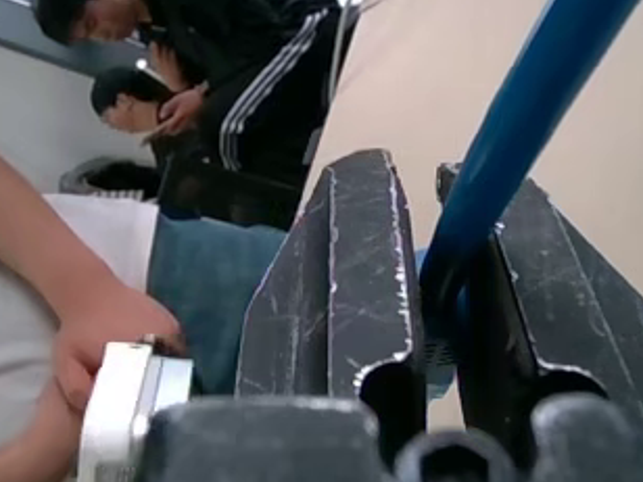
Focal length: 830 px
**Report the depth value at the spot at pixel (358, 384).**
6.2 cm

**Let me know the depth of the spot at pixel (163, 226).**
79.8 cm

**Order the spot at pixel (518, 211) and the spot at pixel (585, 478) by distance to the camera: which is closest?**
The spot at pixel (585, 478)

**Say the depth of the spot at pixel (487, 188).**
6.9 cm

